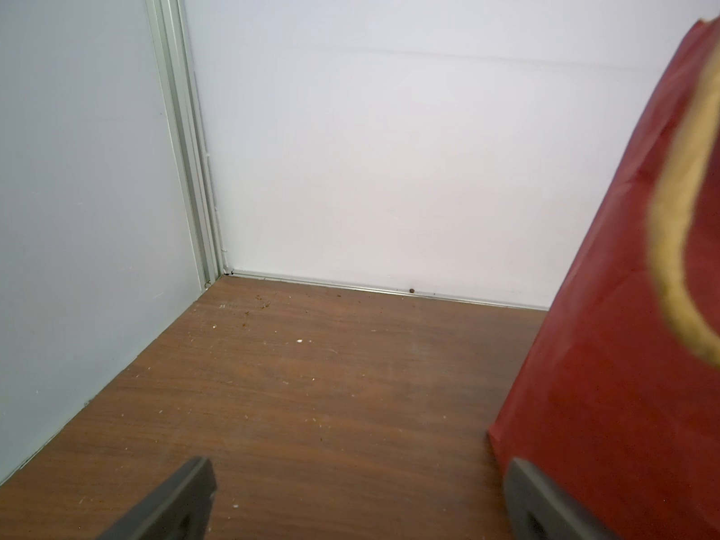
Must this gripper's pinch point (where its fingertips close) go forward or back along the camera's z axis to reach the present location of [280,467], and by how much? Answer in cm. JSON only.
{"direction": "forward", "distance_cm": 12.6}

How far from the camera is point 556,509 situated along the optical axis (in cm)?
6.8

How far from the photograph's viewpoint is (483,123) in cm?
40.8

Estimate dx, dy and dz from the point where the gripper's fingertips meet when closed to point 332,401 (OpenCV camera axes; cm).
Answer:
(-2.4, 6.0, 18.1)

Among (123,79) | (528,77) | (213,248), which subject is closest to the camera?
(123,79)

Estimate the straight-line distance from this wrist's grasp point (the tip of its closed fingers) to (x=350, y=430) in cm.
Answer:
17.4

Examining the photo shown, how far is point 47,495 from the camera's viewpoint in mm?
192

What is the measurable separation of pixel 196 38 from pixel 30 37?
0.615ft

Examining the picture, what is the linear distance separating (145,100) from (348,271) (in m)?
0.328

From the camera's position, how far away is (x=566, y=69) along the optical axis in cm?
38.4

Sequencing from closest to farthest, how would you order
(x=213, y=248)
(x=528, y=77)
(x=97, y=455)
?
(x=97, y=455) < (x=528, y=77) < (x=213, y=248)

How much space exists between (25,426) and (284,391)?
8.10 inches

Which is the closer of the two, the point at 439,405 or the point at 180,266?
the point at 439,405

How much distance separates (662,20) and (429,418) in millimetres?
478

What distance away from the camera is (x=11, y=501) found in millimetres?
188

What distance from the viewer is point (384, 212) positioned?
1.507 ft

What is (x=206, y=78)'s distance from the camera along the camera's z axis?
1.296 feet

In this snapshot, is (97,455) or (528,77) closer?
(97,455)

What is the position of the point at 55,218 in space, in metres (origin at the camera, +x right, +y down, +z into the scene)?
(-0.261, -0.041, 0.254)

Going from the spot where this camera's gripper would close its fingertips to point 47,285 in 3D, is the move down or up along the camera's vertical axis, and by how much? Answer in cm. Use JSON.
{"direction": "up", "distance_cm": 4.2}

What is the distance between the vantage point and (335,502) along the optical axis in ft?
0.663

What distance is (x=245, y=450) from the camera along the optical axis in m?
0.228

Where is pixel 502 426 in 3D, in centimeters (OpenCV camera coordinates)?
(10.9, 11.3, 23.1)

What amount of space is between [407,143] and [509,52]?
0.492 feet

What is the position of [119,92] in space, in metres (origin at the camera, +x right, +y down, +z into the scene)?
(-0.249, -0.172, 0.313)

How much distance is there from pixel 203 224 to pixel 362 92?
287mm

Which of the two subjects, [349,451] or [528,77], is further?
[528,77]
